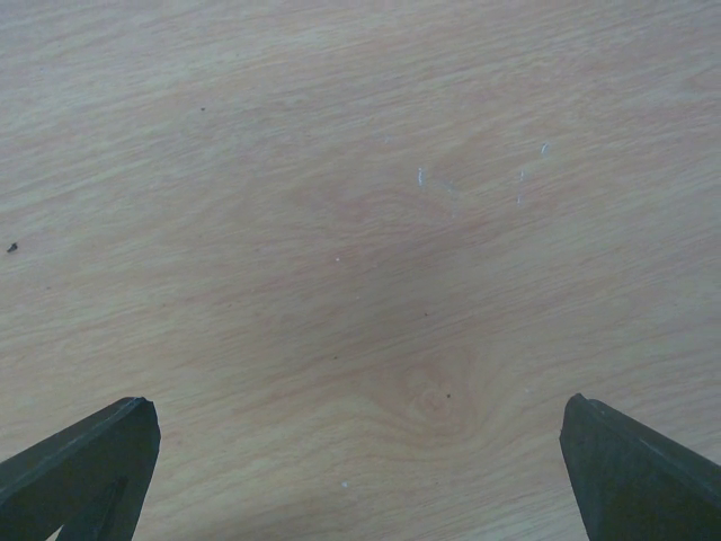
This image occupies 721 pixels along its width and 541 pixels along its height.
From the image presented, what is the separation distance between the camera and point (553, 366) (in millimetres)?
194

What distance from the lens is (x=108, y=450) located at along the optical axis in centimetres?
7.8

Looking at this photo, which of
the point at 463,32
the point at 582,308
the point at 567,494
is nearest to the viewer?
the point at 567,494

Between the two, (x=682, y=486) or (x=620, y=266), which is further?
(x=620, y=266)

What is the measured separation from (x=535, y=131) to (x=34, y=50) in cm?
31.3

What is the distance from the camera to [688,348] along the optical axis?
0.632 feet

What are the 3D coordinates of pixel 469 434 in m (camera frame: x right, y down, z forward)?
(0.047, 0.071, 0.187)

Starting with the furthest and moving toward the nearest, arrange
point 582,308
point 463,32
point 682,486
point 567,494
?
point 463,32 > point 582,308 > point 567,494 > point 682,486

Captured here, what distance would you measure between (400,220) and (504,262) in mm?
54

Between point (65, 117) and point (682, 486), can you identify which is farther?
point (65, 117)

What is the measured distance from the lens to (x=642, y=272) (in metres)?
0.20

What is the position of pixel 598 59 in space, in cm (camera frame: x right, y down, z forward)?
(13.6, -11.8, 24.8)

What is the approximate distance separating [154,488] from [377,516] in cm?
9.6

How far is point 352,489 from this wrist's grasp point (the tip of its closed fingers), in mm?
106

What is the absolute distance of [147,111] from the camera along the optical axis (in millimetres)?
257

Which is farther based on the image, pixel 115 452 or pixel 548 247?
pixel 548 247

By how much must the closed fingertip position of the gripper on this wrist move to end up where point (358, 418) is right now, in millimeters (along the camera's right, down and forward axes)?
(0, 32, 97)

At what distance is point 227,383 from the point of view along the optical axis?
0.20 m

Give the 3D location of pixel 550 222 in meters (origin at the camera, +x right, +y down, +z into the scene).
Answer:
(0.095, -0.022, 0.217)

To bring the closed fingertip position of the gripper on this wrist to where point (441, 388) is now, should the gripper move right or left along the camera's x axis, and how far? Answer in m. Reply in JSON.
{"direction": "right", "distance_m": 0.036}

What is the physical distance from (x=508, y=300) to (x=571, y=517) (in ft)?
0.30

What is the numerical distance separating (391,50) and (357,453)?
0.22m

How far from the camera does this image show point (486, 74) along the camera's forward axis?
0.817ft

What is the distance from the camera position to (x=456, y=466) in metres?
0.18

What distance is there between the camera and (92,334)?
0.701ft

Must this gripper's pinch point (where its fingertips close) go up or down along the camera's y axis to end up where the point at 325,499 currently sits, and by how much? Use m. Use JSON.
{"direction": "down", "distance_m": 0.063}

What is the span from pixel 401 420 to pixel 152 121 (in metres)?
0.21
